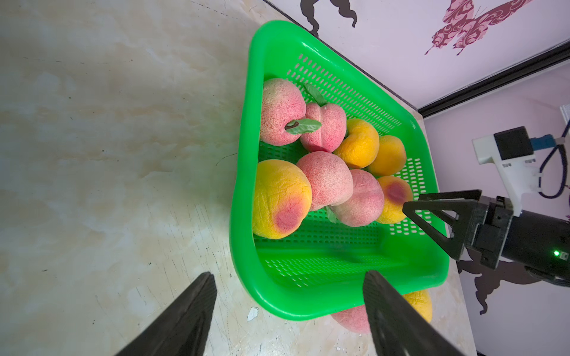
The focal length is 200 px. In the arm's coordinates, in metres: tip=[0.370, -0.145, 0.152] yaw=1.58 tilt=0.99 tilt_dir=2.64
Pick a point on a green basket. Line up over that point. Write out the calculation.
Green basket: at (301, 273)
Spot straight below the gripper: (248, 275)
Offset right in the image ≈ 0.074 m
Offset up in the image ≈ -0.007 m
Image right, in the arm's axes = (cos(yaw), sin(yaw)) = (cos(1.58), sin(1.58)) = (-0.009, 1.000)
Image up, in the arm's axes = (-sin(yaw), cos(yaw)) = (-1.000, -0.009)
Move = offset right * image right + offset up * image up = 0.074 * (-0.009, 1.000) + (-0.007) * (-1.000, -0.009) = (0.006, 0.074) m
Target = tip + move = (0.370, -0.145) + (0.006, 0.074) = (0.376, -0.071) m
Length of the move = sqrt(0.006^2 + 0.074^2) = 0.074 m
Lined up before moving (within 0.02 m)? 0.074 >= 0.02, so no
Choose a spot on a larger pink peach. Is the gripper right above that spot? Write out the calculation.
Larger pink peach: at (283, 106)
Spot straight below the gripper: (248, 275)
Offset right in the image ≈ 0.041 m
Offset up in the image ≈ 0.149 m
Image right, in the arm's axes = (cos(yaw), sin(yaw)) = (cos(1.58), sin(1.58)) = (-0.009, 1.000)
Image up, in the arm's axes = (-sin(yaw), cos(yaw)) = (-1.000, -0.009)
Move = offset right * image right + offset up * image up = 0.041 * (-0.009, 1.000) + 0.149 * (-1.000, -0.009) = (-0.149, 0.040) m
Target = tip + move = (0.370, -0.145) + (-0.149, 0.040) = (0.221, -0.105) m
Length of the move = sqrt((-0.149)^2 + 0.040^2) = 0.154 m
Lined up (within 0.02 m)? 0.154 >= 0.02, so no
